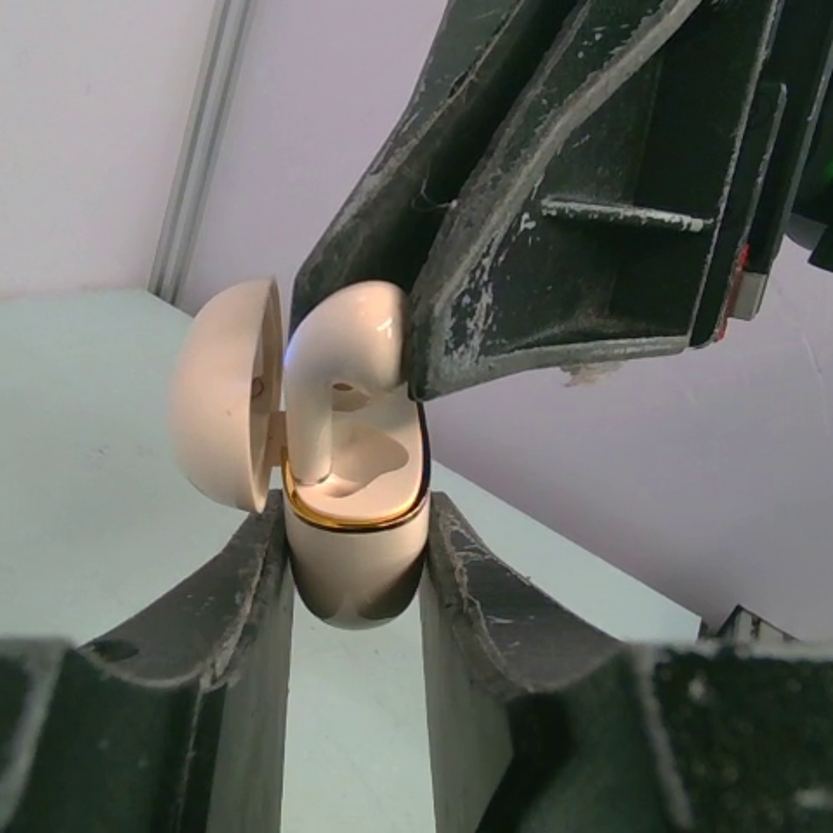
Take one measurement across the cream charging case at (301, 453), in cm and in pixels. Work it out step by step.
Real size: about 3.7 cm
Endpoints: (177, 453), (427, 453)
Size in the image = 427 - 177 = 250 px
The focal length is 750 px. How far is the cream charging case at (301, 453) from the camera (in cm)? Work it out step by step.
Distance = focal length * real size / size in the image = 750 * 3.7 / 250 = 11.1 cm
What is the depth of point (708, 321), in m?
0.143
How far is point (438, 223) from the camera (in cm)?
10.7
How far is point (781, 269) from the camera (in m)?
0.616
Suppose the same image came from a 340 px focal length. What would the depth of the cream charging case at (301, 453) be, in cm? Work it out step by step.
Distance = focal length * real size / size in the image = 340 * 3.7 / 250 = 5.0 cm
